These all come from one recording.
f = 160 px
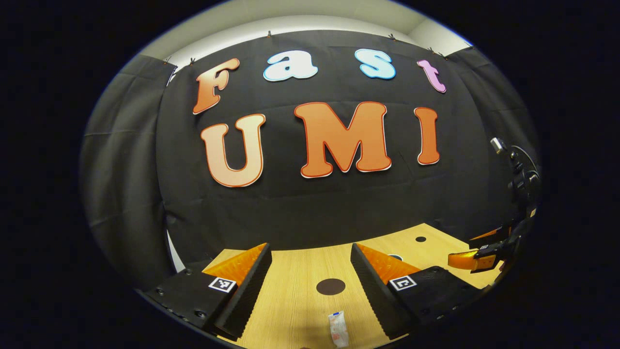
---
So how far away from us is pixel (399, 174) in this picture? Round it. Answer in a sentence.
In camera coordinates, pixel (399, 174) has a depth of 56 centimetres.
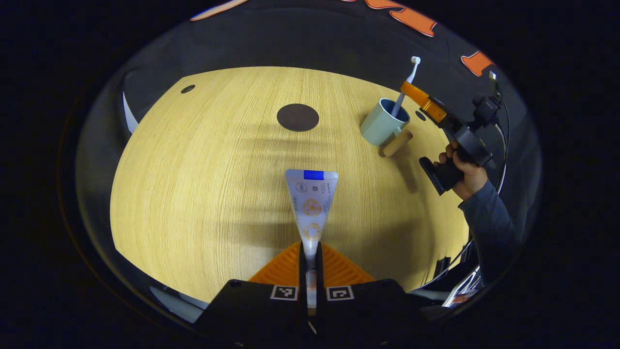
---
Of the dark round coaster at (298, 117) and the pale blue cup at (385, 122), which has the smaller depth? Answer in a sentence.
Between the dark round coaster at (298, 117) and the pale blue cup at (385, 122), the one more in the foreground is the pale blue cup.
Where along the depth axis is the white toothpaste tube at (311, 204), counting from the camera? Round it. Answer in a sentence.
Measured from the camera, the white toothpaste tube at (311, 204) is 12 centimetres away.
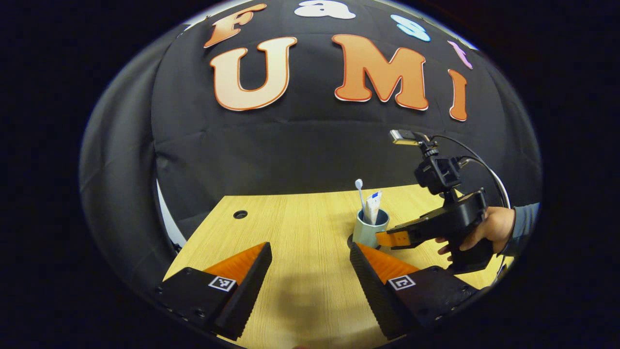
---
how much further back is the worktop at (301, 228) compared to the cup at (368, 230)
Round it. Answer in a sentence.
The front-to-back separation from the cup at (368, 230) back to the worktop at (301, 228) is 14 centimetres.
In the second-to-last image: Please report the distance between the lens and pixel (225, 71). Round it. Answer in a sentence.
Pixel (225, 71) has a depth from the camera of 36 centimetres.
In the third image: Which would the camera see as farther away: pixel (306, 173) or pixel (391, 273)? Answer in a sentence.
Between pixel (391, 273) and pixel (306, 173), the one that lies farther from the camera is pixel (306, 173).
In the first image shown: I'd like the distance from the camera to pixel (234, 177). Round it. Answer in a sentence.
Pixel (234, 177) is at a depth of 57 centimetres.
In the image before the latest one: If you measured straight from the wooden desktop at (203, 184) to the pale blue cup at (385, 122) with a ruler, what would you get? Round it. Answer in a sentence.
From the wooden desktop at (203, 184) to the pale blue cup at (385, 122) it is 36 centimetres.
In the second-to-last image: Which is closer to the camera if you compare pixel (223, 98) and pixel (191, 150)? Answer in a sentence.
In the depth comparison of pixel (223, 98) and pixel (191, 150), the closer one is pixel (191, 150).
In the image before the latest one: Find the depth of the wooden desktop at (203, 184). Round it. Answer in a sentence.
The estimated depth of the wooden desktop at (203, 184) from the camera is 23 centimetres.
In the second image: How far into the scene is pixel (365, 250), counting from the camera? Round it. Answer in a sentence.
From the look of it, pixel (365, 250) is 23 centimetres from the camera.
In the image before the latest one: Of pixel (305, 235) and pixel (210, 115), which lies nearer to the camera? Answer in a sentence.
Of pixel (305, 235) and pixel (210, 115), nearest the camera position is pixel (305, 235).
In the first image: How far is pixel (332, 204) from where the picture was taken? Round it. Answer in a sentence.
The distance between the camera and pixel (332, 204) comes out to 60 centimetres.
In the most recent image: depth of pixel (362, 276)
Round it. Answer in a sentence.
The z-distance from the camera to pixel (362, 276) is 10 centimetres.
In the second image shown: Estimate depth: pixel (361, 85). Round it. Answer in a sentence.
The camera depth at pixel (361, 85) is 41 centimetres.
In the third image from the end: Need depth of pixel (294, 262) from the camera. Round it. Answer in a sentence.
Relative to the camera, pixel (294, 262) sits at a depth of 54 centimetres.
